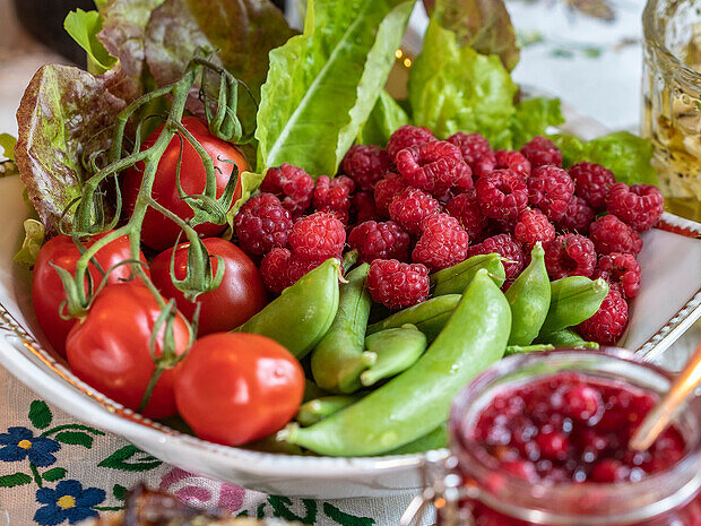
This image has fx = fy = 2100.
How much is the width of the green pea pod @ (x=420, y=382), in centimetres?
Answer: 1.9cm
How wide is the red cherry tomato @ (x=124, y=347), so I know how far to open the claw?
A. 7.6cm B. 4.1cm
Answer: B. 4.1cm
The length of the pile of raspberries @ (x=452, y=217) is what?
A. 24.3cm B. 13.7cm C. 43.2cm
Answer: B. 13.7cm
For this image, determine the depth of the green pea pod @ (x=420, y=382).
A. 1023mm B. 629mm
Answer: B. 629mm
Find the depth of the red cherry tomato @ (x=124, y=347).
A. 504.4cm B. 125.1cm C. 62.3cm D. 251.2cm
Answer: C. 62.3cm
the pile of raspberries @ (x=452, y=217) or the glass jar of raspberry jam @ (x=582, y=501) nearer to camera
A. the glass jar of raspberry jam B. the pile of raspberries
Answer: A. the glass jar of raspberry jam
